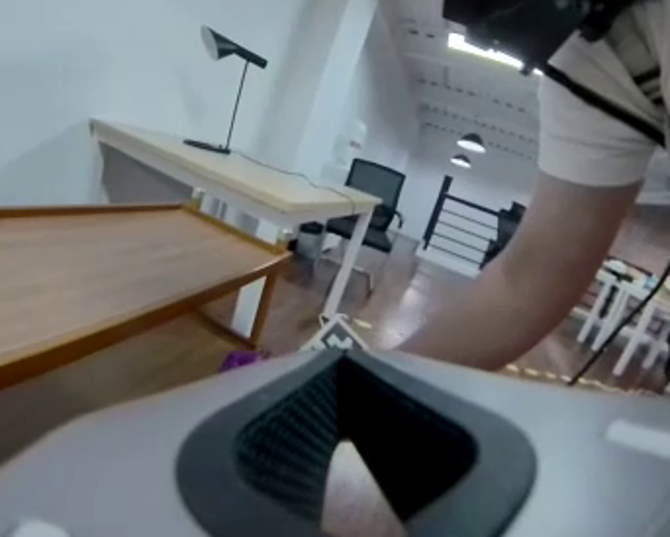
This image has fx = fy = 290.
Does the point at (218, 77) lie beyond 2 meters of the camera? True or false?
false
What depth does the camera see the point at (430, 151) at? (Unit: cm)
roughly 458.0 centimeters
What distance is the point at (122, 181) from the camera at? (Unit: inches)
roughly 41.3 inches
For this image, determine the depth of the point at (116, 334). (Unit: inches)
roughly 8.6 inches
